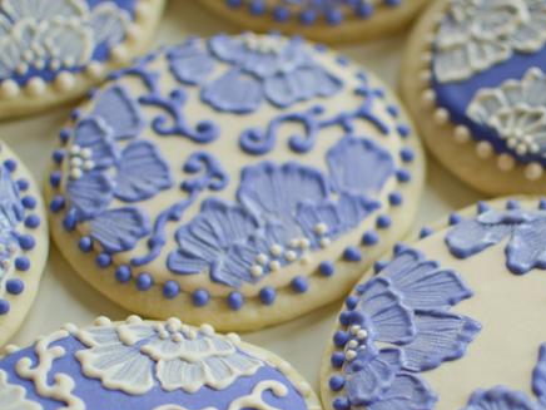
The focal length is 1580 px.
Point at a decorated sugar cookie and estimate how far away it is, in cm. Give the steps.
Location: (232, 181)
Edges: (51, 211), (420, 151)
Span in the image = √((420 − 51)² + (211 − 151)²) = 374 px
Actual span ≈ 7.4 cm
Depth = focal length × actual span / span in the image = 1580 × 7.4 / 374 = 31.3 cm
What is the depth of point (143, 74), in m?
0.328
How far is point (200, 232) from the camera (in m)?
0.306
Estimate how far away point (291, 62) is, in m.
0.329
